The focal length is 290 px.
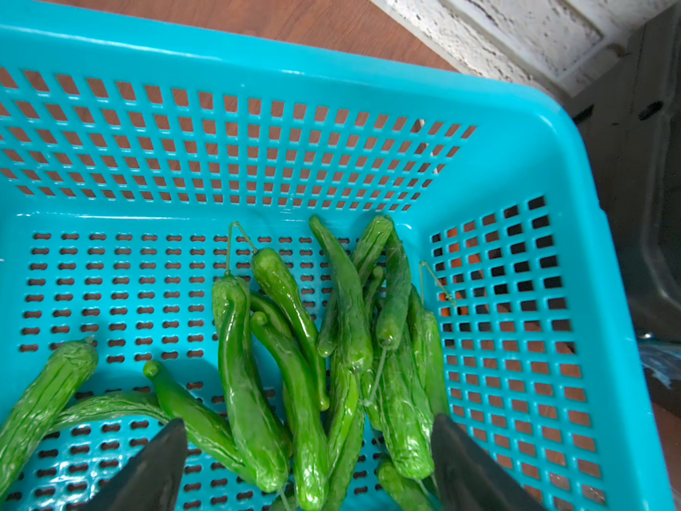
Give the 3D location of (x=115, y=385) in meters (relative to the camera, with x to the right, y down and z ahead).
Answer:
(-0.136, 0.073, 0.158)

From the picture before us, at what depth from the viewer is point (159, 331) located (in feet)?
0.558

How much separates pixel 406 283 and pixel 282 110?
123mm

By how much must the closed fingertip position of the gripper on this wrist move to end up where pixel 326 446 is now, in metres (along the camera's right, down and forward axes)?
(0.001, 0.047, 0.063)

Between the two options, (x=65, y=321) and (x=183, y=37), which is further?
(x=65, y=321)

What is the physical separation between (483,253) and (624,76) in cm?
15.2

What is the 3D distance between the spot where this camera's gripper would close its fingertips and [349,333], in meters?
0.076

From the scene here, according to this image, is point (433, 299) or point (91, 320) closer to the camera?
point (91, 320)

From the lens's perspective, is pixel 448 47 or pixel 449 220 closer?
pixel 449 220

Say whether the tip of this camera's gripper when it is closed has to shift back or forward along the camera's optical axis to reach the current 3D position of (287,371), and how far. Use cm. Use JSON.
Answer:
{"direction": "forward", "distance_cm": 6.5}

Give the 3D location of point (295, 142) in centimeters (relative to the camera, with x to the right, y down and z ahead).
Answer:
(-2.5, -5.7, 15.4)

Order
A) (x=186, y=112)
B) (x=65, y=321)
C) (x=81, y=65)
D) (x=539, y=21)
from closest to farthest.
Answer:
(x=81, y=65)
(x=186, y=112)
(x=65, y=321)
(x=539, y=21)

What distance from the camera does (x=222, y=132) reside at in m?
0.139

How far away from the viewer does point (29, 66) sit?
0.095 m

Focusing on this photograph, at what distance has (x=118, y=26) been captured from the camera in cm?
9.9

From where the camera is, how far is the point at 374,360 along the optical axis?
0.566ft

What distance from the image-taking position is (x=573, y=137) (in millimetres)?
162

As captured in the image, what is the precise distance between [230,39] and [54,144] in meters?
0.101

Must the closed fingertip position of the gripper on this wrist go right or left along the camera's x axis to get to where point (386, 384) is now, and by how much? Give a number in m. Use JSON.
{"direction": "right", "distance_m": 0.036}

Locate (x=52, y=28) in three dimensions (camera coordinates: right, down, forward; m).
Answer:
(-0.099, -0.073, 0.090)

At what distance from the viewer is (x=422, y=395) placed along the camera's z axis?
0.179m

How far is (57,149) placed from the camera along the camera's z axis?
5.07 inches

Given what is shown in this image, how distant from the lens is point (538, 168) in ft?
0.554

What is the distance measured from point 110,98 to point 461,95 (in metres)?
0.158

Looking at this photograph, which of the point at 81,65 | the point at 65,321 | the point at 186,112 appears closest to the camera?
the point at 81,65

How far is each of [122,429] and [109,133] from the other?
15.4cm
